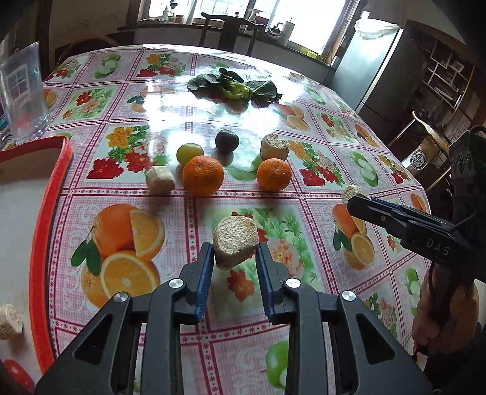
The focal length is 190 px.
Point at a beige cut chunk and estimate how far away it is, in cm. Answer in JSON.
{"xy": [235, 240], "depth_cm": 10.8}
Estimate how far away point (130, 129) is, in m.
0.200
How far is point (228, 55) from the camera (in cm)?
36.5
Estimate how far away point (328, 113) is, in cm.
37.4
